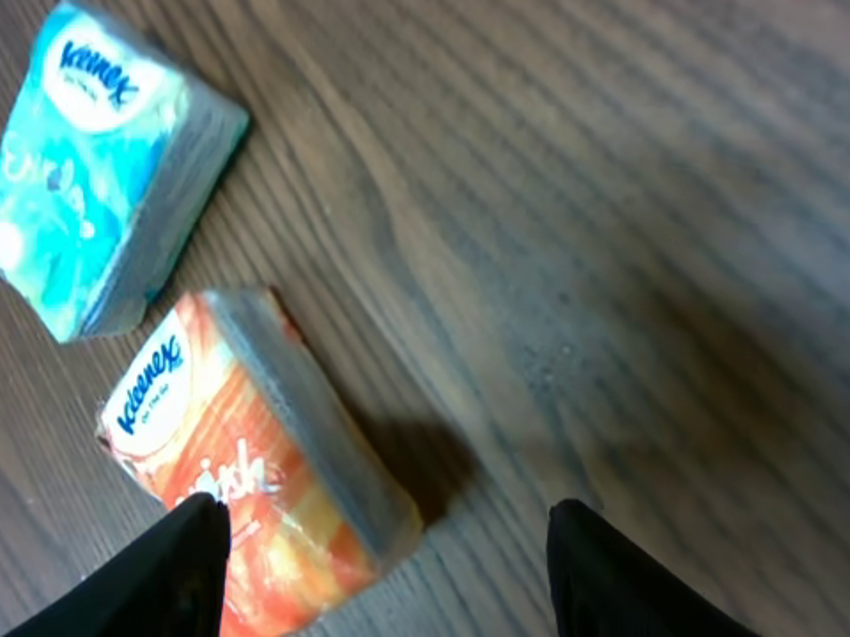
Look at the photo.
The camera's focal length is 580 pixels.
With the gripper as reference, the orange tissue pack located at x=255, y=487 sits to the left.
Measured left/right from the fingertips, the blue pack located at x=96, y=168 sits 0.073 m to the left.
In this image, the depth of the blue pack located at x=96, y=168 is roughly 0.137 m.
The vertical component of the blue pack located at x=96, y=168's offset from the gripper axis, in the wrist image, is 0.046 m up.
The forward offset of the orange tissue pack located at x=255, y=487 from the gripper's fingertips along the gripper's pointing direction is 0.021 m.
